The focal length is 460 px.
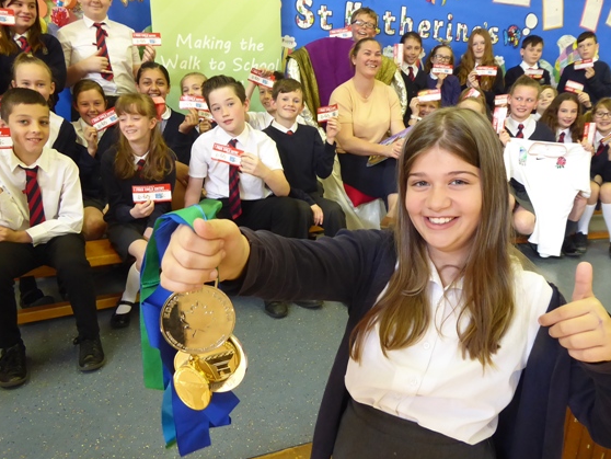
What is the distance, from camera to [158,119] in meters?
2.68

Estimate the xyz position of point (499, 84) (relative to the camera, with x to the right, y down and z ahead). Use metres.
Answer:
(1.92, -1.43, 4.60)

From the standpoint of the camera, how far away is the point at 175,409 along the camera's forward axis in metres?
0.77

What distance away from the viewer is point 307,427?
66.8 inches

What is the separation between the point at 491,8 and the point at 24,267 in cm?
487

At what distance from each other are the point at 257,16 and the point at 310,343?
8.72 feet

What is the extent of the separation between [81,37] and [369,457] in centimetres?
311

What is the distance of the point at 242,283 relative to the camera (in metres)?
0.77

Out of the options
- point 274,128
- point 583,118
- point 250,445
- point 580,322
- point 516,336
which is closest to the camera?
point 580,322

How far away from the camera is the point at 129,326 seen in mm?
2353

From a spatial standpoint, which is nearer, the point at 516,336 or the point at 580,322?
the point at 580,322

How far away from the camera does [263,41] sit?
372 cm

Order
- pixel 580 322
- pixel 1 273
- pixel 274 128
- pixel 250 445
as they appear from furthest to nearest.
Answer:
1. pixel 274 128
2. pixel 1 273
3. pixel 250 445
4. pixel 580 322

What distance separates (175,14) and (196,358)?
3205mm

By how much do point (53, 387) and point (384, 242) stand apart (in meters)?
1.59

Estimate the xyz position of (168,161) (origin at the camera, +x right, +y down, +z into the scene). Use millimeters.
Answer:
(-770, -380, 2570)

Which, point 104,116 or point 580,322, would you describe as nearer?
point 580,322

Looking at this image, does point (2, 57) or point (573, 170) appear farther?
point (573, 170)

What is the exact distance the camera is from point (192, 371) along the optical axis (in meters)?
0.77

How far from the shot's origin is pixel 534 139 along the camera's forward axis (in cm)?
367

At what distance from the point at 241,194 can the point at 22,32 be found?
61.2 inches

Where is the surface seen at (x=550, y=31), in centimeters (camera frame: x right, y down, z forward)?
(271, -219, 518)

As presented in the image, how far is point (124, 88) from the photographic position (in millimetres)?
3119
